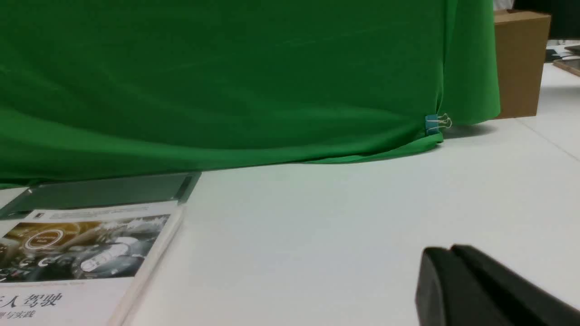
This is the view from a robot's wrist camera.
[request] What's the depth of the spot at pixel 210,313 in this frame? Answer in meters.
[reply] 0.365
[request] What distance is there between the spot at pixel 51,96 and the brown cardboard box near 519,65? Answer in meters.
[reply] 0.734
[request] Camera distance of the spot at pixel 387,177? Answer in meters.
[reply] 0.564
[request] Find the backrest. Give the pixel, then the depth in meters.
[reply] not in frame
